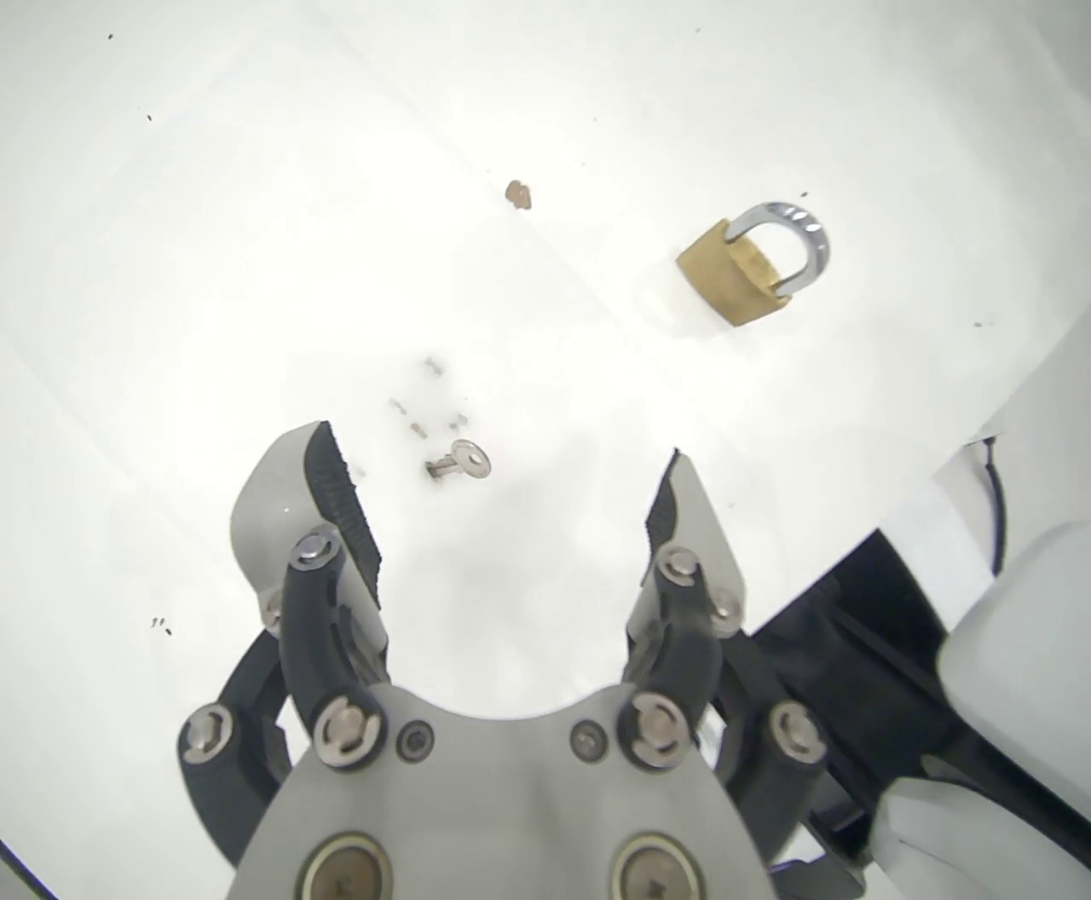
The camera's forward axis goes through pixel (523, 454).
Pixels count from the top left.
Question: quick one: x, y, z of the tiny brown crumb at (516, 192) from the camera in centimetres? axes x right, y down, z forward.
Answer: (0.0, -12.1, 18.4)

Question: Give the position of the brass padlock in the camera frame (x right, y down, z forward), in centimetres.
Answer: (8.9, -8.0, 17.0)

